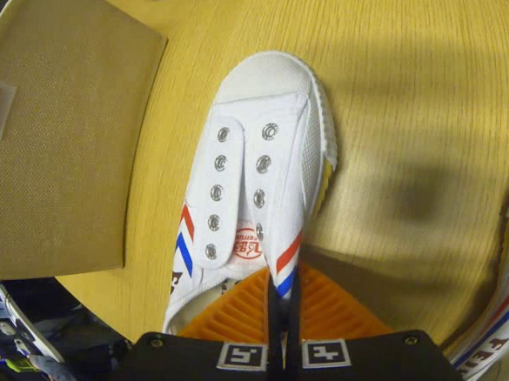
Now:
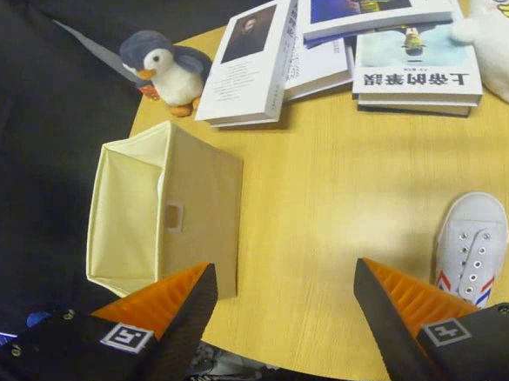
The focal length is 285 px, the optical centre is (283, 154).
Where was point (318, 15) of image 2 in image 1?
out of view
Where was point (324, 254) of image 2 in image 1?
hidden
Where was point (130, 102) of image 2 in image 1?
hidden
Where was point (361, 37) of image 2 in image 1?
out of view
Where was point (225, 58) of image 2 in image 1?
out of view
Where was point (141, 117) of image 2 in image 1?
hidden
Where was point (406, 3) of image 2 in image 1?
out of view
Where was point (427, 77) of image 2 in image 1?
out of view
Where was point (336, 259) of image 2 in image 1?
hidden
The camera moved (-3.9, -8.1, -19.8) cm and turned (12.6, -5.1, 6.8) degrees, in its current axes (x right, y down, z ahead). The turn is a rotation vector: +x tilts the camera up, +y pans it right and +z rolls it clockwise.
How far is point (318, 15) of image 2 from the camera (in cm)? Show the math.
In image 1: out of view, so can't triangulate
Estimated depth: about 40.7 cm
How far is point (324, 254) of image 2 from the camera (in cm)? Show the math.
In image 1: hidden, so can't triangulate
Estimated depth: about 37.3 cm
